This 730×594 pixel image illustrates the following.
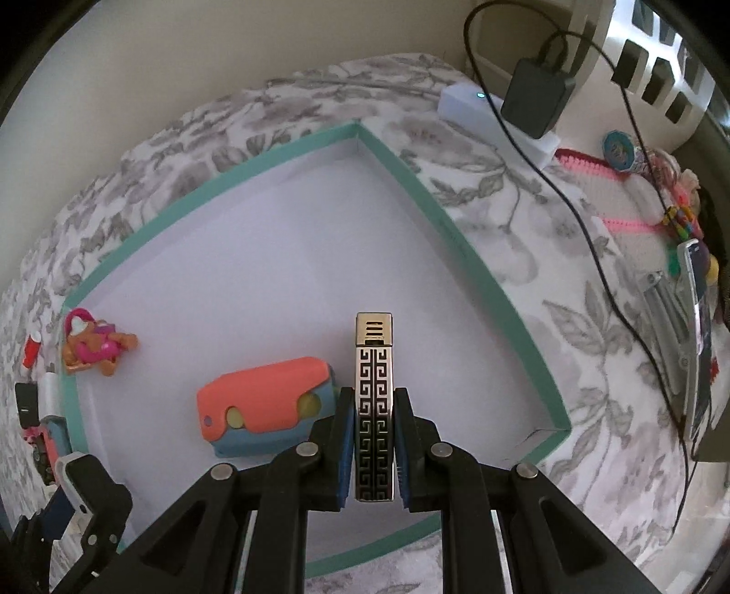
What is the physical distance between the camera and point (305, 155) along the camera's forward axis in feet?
0.553

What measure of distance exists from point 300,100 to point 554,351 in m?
0.323

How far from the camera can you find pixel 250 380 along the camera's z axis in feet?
0.384

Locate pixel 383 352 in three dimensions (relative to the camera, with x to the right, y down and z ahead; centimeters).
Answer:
(0.5, 1.2, 11.6)

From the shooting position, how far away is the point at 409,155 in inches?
7.44

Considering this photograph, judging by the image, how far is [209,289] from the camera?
154 mm

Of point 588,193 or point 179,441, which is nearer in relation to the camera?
point 179,441

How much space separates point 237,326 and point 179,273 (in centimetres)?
6.7

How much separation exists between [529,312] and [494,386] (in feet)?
0.169

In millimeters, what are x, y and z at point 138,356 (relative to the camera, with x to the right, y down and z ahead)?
(-158, 23, 142)

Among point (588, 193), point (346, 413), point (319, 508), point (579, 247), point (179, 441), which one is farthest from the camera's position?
point (588, 193)

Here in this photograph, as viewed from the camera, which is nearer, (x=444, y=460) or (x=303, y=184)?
(x=444, y=460)

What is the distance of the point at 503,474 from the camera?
0.067 metres

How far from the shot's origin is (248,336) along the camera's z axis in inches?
5.70

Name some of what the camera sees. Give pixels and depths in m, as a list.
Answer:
- teal-rimmed tray (489, 281): 0.127 m

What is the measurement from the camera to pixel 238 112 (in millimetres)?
226

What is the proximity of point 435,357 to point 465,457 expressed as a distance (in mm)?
72

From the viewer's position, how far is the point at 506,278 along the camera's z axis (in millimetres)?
155
